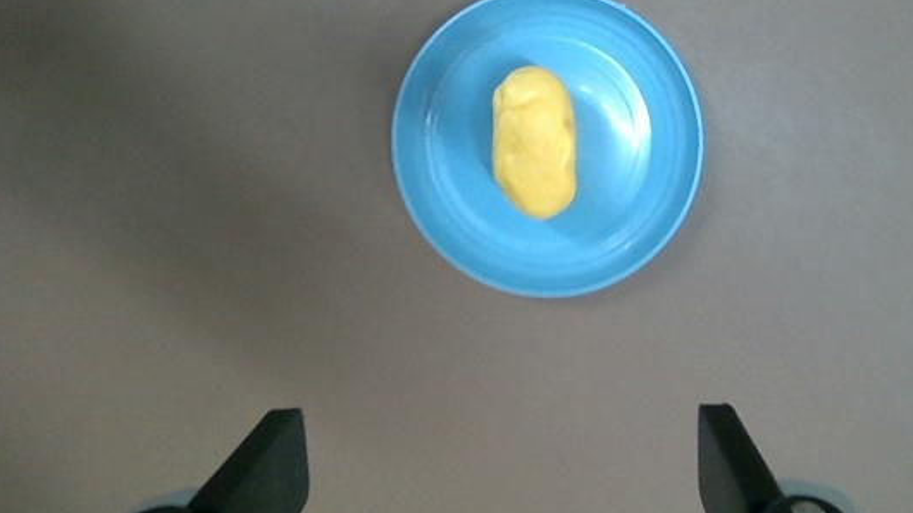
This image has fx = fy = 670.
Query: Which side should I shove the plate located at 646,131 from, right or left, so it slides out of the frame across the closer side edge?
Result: left
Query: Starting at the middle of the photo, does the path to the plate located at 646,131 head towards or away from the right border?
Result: towards
